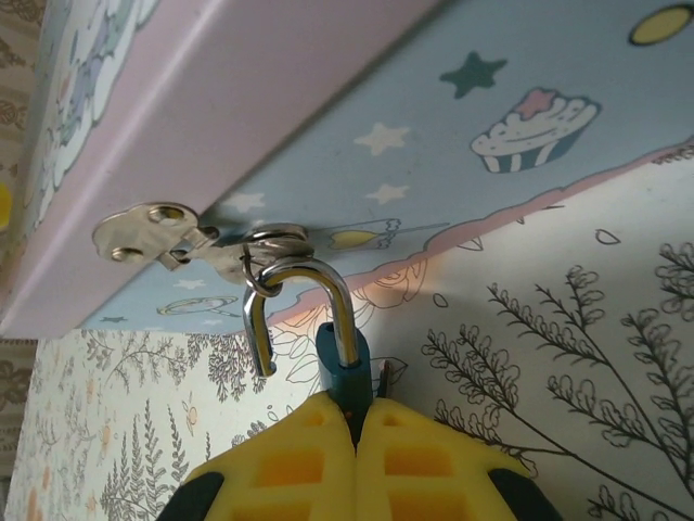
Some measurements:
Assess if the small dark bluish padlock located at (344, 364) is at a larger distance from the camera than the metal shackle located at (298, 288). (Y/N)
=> N
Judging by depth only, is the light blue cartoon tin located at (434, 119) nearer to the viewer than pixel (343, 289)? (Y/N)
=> Y
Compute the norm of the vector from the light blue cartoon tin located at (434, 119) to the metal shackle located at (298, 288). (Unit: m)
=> Straight line: 0.067 m.
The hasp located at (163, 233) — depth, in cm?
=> Roughly 7.1 cm from the viewpoint.
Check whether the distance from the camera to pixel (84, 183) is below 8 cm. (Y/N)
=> Y
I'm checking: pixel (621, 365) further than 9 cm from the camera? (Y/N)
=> N
